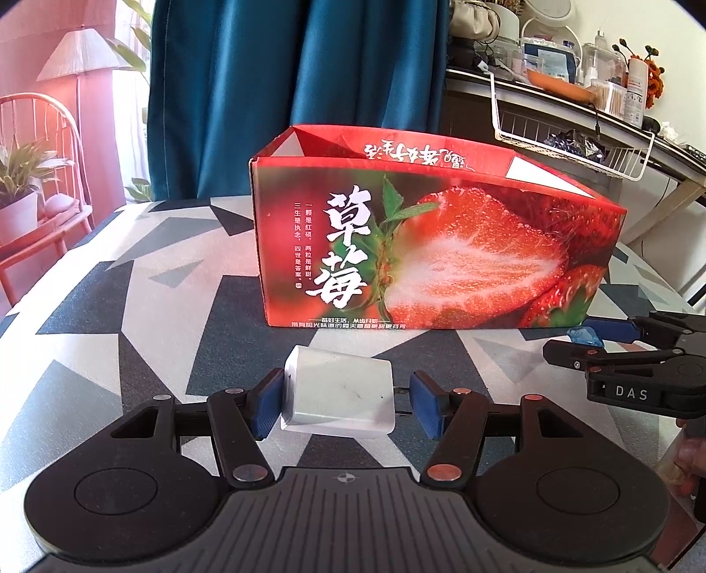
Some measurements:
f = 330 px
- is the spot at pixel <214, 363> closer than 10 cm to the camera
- no
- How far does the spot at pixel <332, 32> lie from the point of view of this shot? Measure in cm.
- 36.1 cm
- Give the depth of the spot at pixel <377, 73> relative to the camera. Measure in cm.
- 45.0 cm
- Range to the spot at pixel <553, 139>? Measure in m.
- 0.531 m
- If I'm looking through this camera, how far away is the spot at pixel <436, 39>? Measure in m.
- 0.408 m
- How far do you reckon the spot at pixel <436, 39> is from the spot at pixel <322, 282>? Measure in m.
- 0.486 m
